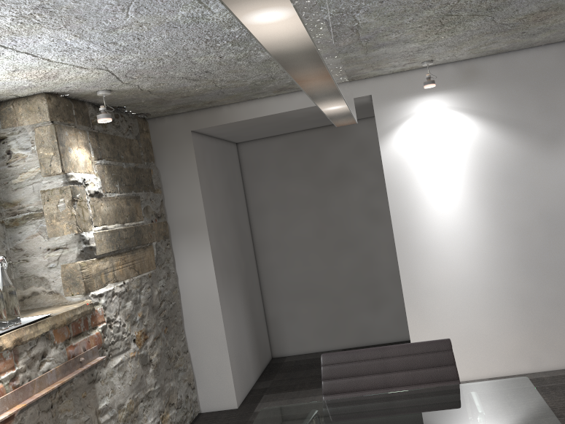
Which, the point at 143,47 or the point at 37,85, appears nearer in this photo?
the point at 143,47

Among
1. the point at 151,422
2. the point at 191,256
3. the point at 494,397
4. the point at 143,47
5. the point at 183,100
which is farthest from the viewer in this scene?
the point at 191,256

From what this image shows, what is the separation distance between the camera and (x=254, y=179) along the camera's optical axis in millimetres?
5944

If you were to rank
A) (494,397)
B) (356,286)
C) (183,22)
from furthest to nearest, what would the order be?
(356,286), (183,22), (494,397)

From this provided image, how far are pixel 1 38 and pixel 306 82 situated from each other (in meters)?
1.58

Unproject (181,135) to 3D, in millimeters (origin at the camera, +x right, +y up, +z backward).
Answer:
(-712, 543, -4629)

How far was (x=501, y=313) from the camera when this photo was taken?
4.31 m

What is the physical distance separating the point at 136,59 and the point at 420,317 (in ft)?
8.46

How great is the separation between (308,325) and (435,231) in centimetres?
198

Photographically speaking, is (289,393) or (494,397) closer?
(494,397)

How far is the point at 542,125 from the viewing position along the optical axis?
422cm

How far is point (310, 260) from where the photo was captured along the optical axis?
5888mm

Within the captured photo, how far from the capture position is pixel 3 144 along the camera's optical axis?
11.1 ft

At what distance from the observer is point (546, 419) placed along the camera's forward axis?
1719 millimetres

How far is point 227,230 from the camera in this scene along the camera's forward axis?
5.17 meters

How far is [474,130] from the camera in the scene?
14.1 feet

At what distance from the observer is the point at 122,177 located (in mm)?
4029

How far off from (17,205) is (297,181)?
293 cm

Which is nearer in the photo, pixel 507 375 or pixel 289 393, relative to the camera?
pixel 507 375

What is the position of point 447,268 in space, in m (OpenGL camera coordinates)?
(1.13, -0.38, -4.36)

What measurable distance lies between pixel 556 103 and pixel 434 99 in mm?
794

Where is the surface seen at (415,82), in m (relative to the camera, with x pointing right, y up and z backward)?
(0.90, 0.87, -4.34)

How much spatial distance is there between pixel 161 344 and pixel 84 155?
4.34 ft
